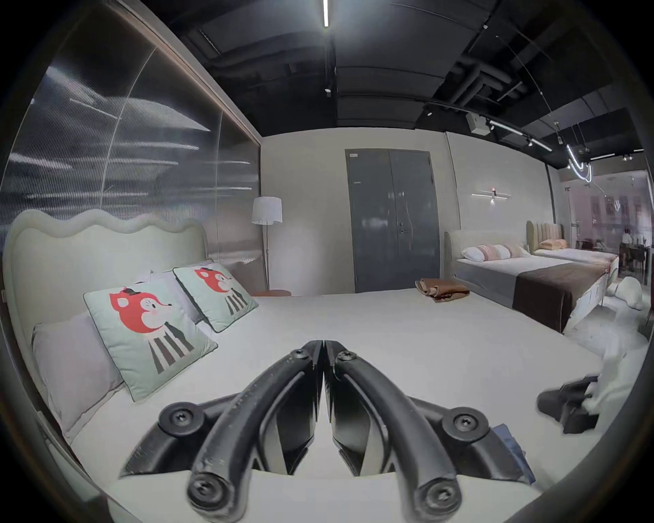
Pixel [364, 105] vs pixel [402, 301]: is the first one farther from the camera? Answer yes or no. Answer: Yes
Pixel [372, 326] vs pixel [384, 116]: is the first one farther from the camera? Answer yes or no. Answer: No
Pixel [463, 299] vs pixel [421, 286]: is the first one farther from the camera? Answer yes or no. Answer: No
